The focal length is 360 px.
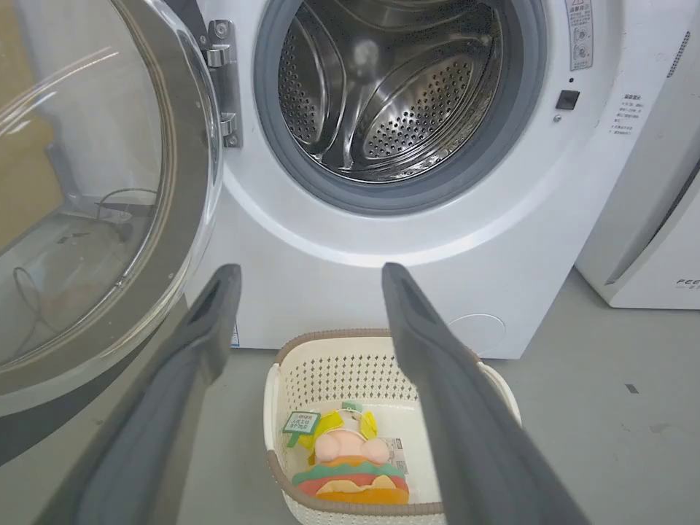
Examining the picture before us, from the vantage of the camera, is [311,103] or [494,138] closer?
[494,138]

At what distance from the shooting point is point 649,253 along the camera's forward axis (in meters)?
0.78

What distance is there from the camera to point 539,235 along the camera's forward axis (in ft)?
1.73

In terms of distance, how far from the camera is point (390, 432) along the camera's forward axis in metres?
0.58

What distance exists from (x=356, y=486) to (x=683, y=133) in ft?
2.74

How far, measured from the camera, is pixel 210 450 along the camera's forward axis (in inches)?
20.89

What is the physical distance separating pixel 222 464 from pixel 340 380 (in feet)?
0.71

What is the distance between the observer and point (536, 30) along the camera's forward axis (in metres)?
0.39

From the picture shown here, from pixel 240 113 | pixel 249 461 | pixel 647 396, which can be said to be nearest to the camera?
pixel 240 113

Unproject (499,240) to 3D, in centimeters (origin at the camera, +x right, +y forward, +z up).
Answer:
(21.3, 53.0, 3.2)

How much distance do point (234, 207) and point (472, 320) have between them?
430 millimetres

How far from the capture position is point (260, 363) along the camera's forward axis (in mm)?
667

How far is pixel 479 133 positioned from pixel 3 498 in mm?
830

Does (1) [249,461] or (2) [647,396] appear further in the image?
(2) [647,396]

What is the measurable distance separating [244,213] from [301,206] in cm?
8.0

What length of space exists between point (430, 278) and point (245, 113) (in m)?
0.36

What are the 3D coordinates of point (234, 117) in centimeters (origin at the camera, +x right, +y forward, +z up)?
(-14.3, 42.2, 17.9)

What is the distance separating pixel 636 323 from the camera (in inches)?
33.41

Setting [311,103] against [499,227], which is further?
[311,103]

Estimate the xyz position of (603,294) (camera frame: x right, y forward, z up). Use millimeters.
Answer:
(603, 891, -76)

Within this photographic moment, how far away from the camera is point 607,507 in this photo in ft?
1.72

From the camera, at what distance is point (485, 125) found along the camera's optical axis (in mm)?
478

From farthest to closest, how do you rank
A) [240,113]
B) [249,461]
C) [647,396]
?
[647,396]
[249,461]
[240,113]
